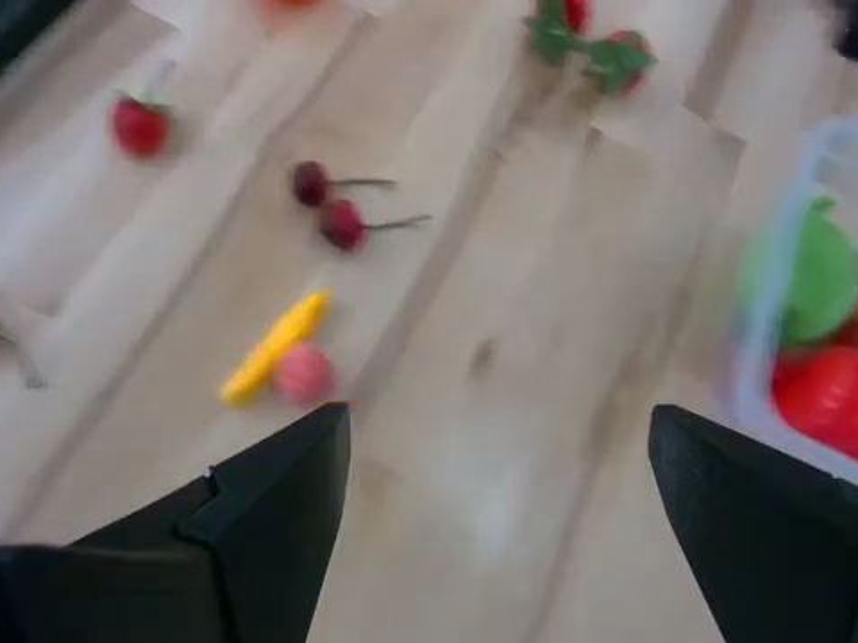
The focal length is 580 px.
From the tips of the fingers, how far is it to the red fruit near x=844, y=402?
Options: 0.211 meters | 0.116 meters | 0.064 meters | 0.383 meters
0.211 meters
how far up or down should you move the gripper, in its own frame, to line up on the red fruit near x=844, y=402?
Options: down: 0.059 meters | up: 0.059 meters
down: 0.059 meters
